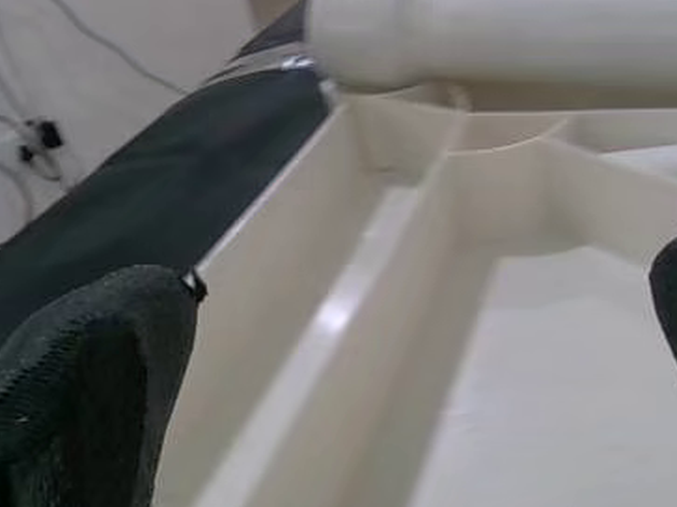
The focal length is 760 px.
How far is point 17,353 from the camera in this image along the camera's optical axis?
0.08m

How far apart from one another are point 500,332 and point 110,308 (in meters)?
0.18

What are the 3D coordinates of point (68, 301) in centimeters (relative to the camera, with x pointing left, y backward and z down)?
(2.9, -8.4, 0.5)

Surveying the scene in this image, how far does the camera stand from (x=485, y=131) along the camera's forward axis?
29.8cm

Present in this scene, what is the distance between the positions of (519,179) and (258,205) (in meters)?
0.10

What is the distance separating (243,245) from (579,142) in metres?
0.13

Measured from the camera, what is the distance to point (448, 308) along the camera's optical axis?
0.26 m

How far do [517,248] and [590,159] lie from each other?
1.64 inches

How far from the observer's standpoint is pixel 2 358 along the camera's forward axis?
77mm

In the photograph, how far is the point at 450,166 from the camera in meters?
0.27

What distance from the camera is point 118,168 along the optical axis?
389 millimetres

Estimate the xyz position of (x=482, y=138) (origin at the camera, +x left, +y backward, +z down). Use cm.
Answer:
(-5.8, -30.0, -4.6)

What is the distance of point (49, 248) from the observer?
1.105 feet

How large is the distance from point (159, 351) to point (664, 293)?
6.5 cm

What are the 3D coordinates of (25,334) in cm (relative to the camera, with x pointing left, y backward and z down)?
(3.2, -7.9, 0.8)

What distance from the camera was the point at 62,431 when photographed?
7.1 cm

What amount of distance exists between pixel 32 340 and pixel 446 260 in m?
0.21

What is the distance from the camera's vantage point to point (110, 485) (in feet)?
0.26
